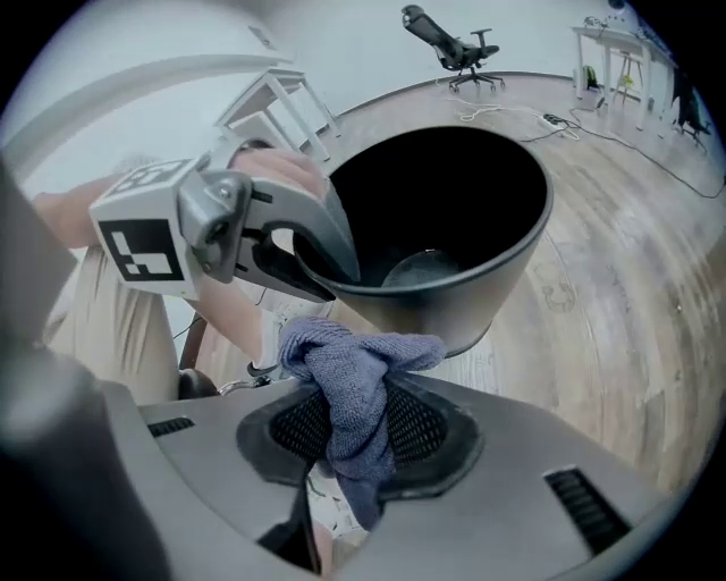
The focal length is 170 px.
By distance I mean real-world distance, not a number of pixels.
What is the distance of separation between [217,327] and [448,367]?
16.84 inches

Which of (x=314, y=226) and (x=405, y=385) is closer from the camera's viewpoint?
(x=405, y=385)

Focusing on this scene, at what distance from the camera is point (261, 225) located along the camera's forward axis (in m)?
0.105

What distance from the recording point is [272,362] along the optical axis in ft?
1.022

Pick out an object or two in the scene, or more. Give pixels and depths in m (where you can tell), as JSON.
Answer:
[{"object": "cloth", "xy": [359, 386], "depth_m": 0.077}, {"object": "bin", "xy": [488, 288]}]

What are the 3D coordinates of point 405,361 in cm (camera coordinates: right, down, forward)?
(2.6, 4.1, 9.0)

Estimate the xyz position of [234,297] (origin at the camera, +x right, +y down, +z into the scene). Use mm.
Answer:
(-236, 19, 282)

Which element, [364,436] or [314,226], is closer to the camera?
[364,436]

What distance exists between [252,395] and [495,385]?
31.9cm

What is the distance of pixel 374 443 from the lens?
8.1cm

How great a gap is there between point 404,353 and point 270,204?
0.394 feet

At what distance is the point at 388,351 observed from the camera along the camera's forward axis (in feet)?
0.285

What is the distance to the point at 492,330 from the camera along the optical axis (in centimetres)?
24.4

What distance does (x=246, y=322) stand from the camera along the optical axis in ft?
0.957

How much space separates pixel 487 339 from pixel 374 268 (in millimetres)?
224

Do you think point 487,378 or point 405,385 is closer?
point 405,385

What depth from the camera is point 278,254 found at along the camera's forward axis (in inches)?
5.85

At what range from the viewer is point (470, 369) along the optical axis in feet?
0.783
